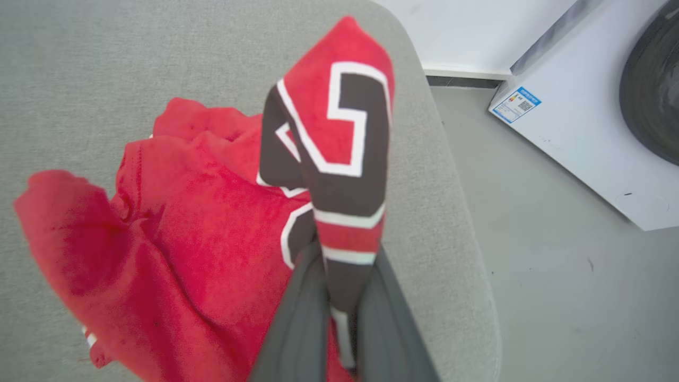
Between the washing machine at (583,131) and point (473,105), the nearer to the camera turns out to be the washing machine at (583,131).
The camera sees point (229,36) at a depth of 0.264 metres.
The distance from point (498,52) to the washing machine at (583,131) is 0.298 metres.
Out of point (498,52) and point (575,185), the one further from the camera is point (575,185).
Along the camera's viewing axis, point (197,73) is 0.237 metres out.
The distance from the camera to point (554,271) comes out to 0.651 metres.
